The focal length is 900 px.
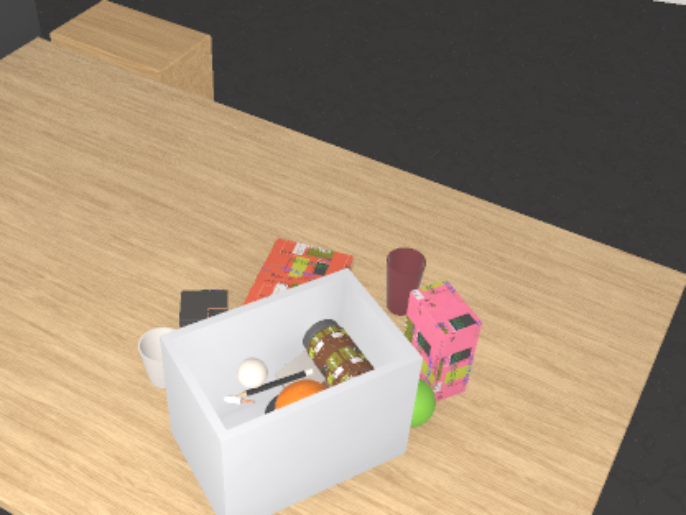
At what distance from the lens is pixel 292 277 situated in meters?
1.609

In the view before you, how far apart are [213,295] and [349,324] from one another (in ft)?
0.986

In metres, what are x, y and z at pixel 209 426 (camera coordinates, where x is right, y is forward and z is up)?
(-0.168, 1.126, -0.214)

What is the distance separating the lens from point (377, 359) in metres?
1.319

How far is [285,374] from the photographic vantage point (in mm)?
1323

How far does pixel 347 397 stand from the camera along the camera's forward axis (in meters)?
1.184

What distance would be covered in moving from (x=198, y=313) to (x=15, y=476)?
0.396 m

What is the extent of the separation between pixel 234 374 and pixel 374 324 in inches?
8.91

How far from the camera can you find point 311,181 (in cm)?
184.9

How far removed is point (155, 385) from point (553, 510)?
641 millimetres

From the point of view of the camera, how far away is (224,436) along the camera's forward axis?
1.104 metres

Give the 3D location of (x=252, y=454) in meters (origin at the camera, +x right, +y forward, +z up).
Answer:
(-0.117, 1.151, -0.255)

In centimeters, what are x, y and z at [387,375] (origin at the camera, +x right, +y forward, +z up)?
(5.9, 120.1, -15.8)

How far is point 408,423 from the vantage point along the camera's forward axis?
1.315 metres

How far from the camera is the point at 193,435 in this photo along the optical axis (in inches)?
48.47

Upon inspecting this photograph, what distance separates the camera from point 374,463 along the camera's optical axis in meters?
1.337
